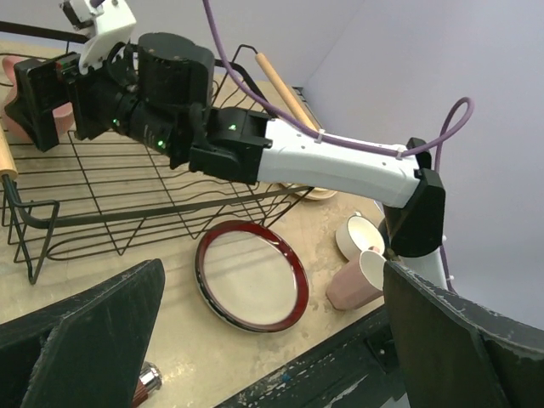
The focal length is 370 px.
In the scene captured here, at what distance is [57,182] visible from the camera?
1.800 feet

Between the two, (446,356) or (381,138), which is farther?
(381,138)

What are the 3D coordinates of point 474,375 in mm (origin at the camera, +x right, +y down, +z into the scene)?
(42, 36, 73)

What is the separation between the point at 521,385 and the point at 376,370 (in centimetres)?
65.0

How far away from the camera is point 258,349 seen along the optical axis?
1.828 ft

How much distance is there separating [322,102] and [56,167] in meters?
0.83

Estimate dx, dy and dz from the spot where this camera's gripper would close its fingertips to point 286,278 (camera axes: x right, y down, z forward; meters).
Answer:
(0.025, 0.104, 0.487)

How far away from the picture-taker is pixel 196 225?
0.63 metres

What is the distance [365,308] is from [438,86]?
583 mm

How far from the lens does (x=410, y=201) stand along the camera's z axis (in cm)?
41.2

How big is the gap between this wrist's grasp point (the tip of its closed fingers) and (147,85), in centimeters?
27.9

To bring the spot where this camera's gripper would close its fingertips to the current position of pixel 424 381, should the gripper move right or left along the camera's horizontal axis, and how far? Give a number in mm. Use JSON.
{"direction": "right", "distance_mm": 43}

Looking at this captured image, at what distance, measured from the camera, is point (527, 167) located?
773 mm

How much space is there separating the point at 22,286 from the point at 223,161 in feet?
0.96

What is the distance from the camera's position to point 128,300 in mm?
117

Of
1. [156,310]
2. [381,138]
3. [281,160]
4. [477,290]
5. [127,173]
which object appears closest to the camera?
[156,310]

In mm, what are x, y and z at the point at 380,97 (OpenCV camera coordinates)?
(306, -301, 1020)

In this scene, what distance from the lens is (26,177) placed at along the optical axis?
0.53m

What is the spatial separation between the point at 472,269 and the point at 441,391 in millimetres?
923

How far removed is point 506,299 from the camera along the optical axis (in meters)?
0.83

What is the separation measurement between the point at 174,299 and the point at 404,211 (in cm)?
34.2

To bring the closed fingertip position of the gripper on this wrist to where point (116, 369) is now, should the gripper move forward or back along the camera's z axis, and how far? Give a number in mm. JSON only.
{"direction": "back", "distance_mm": 40}

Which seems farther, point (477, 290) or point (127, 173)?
point (477, 290)

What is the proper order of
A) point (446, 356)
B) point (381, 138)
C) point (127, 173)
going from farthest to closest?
1. point (381, 138)
2. point (127, 173)
3. point (446, 356)

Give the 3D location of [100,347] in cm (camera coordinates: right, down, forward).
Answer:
(-4.6, 3.8, 10.0)

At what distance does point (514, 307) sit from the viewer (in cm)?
81.9

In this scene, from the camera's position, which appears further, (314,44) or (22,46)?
(314,44)
